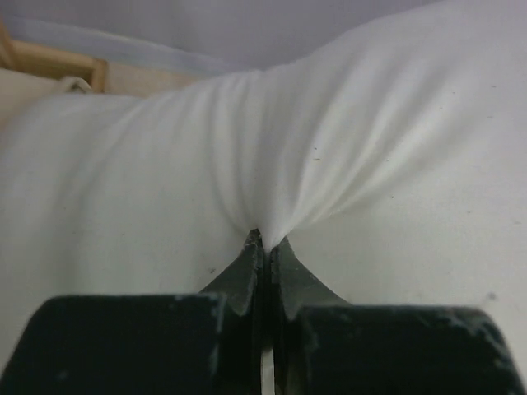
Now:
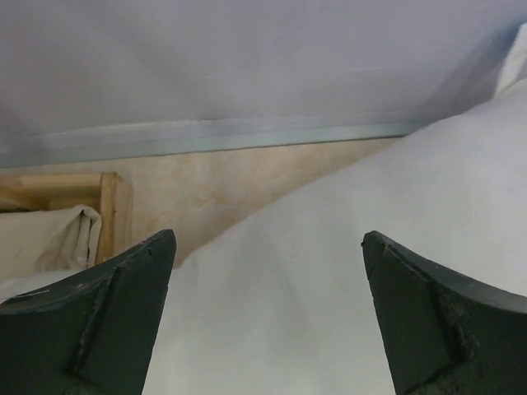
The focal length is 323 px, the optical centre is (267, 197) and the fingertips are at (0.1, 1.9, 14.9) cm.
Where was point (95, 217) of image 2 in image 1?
[87, 89]
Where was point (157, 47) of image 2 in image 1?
out of view
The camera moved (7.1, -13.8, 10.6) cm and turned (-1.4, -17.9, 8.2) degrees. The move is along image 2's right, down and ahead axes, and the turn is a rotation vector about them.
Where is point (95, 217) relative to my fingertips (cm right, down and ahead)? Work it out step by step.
In image 1: (87, 89)
Lens distortion: small
With the camera's turn undone = (87, 89) rotated by (1.4, 17.9, -8.2) degrees = (190, 110)
Disparity in y = 110 - 217 = -107 px
Pixels from centre = 110 - 197 = -87 px
Depth = (focal length * move down - pixels from centre * move ahead) / disparity = (323 * (-13.8) - (-87) * 10.6) / (-107) = (-4457.4 - (-922.2)) / (-107) = -3535.2 / (-107) = 33.0 cm
Right of the camera: about -17.8 cm
Down from the camera: about 2.0 cm
Offset = (right, down, depth) - fingertips = (-17.8, 2.0, 33.0) - (0.1, 1.9, 14.9) = (-17.9, 0.1, 18.1) cm
Between the fingers? no
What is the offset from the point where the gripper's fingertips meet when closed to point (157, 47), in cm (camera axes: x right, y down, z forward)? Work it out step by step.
In image 1: out of view, so can't triangulate
Depth by eye: about 29.9 cm
Right of the camera: about -10.3 cm
Down from the camera: about -14.1 cm
Offset = (right, down, depth) - fingertips = (-10.3, -14.1, 29.9) - (0.1, 1.9, 14.9) = (-10.4, -16.0, 15.0) cm
Between the fingers? no
